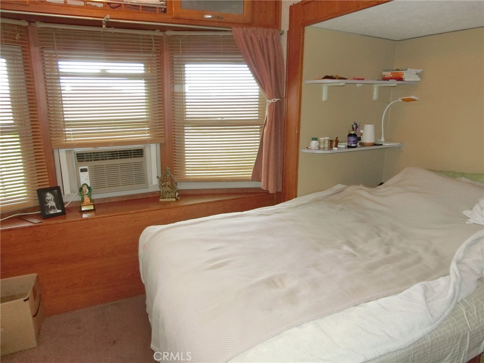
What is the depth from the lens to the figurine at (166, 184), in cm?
253.1
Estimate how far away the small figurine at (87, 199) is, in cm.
232.0
